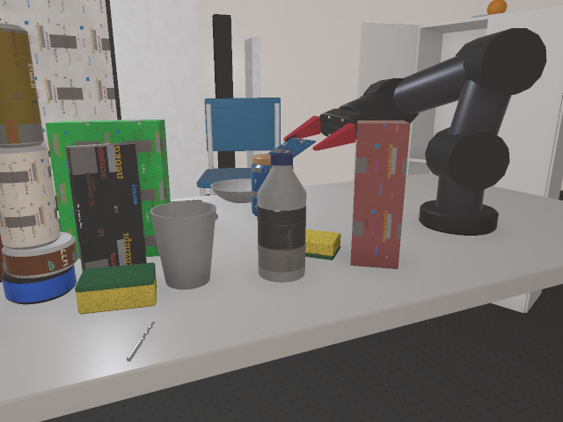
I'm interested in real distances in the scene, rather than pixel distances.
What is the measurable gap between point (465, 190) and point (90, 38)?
0.764 metres

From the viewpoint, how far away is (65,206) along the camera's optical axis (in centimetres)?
61.1

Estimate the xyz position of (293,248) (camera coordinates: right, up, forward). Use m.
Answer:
(0.015, -0.050, 0.553)

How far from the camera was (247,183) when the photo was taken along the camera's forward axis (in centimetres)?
107.8

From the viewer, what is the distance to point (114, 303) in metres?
0.477

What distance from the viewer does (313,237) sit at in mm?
658

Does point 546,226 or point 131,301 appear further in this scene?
point 546,226

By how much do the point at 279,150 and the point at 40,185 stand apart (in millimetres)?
406

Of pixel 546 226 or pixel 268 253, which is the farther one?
pixel 546 226

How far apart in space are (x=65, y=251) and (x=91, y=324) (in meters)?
0.110

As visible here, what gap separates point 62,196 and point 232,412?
815 mm

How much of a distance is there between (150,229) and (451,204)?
0.542 metres

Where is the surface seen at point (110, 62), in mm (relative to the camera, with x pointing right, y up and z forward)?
(-346, 299, 807)

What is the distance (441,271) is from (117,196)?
0.474 m

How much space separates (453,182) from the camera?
0.752 metres

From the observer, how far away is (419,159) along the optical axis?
1.875 meters

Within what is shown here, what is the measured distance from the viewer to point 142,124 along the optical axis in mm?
593

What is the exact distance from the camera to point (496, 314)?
169.3cm

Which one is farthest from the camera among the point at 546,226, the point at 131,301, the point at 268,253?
the point at 546,226

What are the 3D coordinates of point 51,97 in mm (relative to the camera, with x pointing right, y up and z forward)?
(-435, 216, 749)

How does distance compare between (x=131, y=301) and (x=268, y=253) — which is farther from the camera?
(x=268, y=253)

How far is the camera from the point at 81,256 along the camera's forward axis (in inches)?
22.62

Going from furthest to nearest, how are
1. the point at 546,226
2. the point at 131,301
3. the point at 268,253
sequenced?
the point at 546,226
the point at 268,253
the point at 131,301
